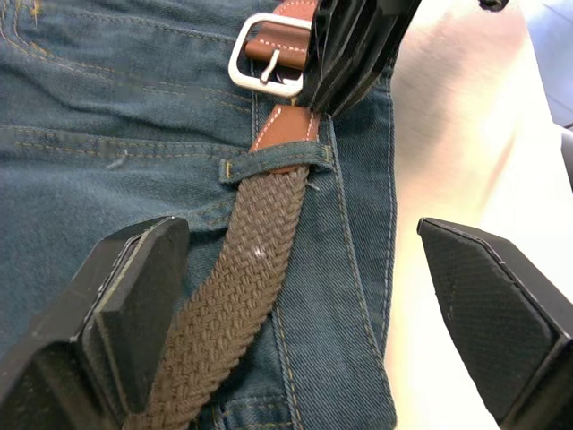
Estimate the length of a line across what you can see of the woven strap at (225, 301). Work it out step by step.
Real size ~ 2.6 cm
Opposite edges: (198, 288), (264, 320)
Apparent size = sqrt((264 - 198)**2 + (320 - 288)**2) = 73 px
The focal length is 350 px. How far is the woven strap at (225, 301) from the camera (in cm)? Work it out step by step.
Depth = focal length * real size / apparent size = 350 * 2.6 / 73 = 12.5 cm
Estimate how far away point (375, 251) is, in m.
0.149
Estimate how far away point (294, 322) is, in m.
0.125
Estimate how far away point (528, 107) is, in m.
0.232
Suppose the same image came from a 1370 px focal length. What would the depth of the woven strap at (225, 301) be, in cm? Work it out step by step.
Depth = focal length * real size / apparent size = 1370 * 2.6 / 73 = 48.8 cm
